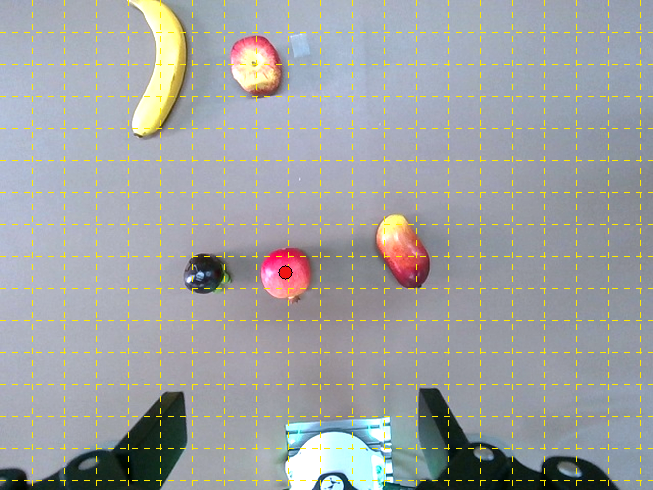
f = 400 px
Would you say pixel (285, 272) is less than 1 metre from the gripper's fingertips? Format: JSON {"value": true}
